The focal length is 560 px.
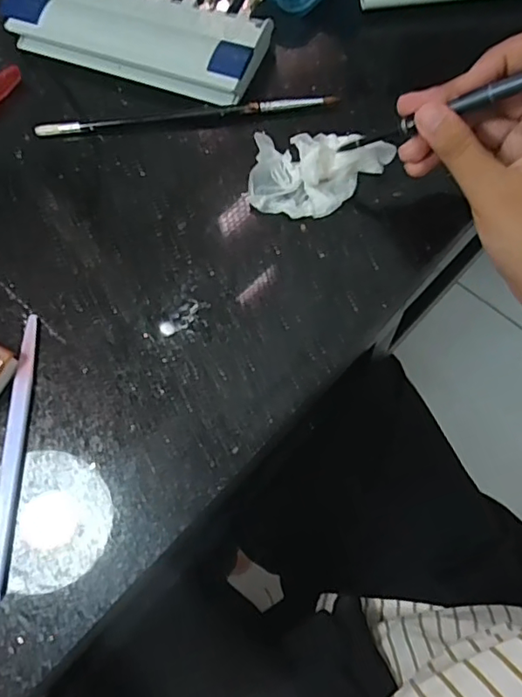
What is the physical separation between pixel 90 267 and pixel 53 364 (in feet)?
0.19

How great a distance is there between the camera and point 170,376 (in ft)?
0.94

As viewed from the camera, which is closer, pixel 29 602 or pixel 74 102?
pixel 29 602

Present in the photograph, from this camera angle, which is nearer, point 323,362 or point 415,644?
point 323,362

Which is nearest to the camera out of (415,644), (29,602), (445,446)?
(29,602)

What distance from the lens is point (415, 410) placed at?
474 millimetres

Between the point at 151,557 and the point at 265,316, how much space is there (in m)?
0.13

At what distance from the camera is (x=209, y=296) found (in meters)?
0.30

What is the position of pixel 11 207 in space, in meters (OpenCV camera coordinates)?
(-0.148, -0.084, 0.331)

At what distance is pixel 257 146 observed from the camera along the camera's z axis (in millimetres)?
330

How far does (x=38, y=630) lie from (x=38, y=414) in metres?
0.10

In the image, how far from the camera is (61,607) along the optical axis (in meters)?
0.25

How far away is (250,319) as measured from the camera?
295 millimetres

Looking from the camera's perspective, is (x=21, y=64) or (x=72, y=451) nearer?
(x=72, y=451)

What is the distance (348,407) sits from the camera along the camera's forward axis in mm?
453

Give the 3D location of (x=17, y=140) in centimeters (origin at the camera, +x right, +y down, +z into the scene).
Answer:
(-15.1, -13.0, 34.6)

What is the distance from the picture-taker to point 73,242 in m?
0.32

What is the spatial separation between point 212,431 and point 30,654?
0.13 metres

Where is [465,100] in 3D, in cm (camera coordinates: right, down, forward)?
(9.4, -11.4, 25.6)

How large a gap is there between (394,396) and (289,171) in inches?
8.82

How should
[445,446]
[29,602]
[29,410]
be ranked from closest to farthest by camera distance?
[29,602] < [29,410] < [445,446]

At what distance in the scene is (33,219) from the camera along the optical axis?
0.33 metres

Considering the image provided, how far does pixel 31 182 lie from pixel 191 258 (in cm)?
11.4
